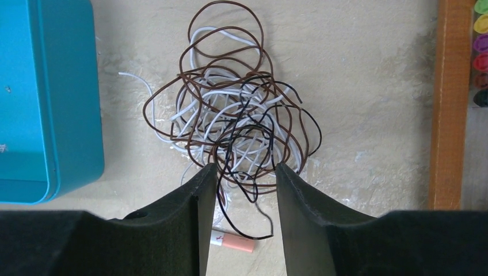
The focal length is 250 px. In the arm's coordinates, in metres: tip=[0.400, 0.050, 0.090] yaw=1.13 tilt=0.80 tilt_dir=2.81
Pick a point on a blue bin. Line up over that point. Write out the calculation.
Blue bin: at (51, 146)
Spot straight below the gripper: (256, 149)
Offset right in the image ≈ -0.151 m
Offset up in the image ≈ 0.007 m
Image right, in the arm's axes = (cos(yaw), sin(yaw)) = (cos(1.13), sin(1.13)) = (0.427, 0.904)
Image up, in the arm's axes = (-sin(yaw), cos(yaw)) = (-0.904, 0.427)
Move = offset right × image right + offset up × image up = -0.151 × (0.427, 0.904) + 0.007 × (-0.904, 0.427) = (-0.071, -0.134) m
Goal = tip + move = (0.400, 0.050) + (-0.071, -0.134) = (0.329, -0.084) m
Length of the move = √((-0.071)² + (-0.134)²) = 0.152 m
Lined up before the move (within 0.02 m)? 0.152 ≥ 0.02, so no
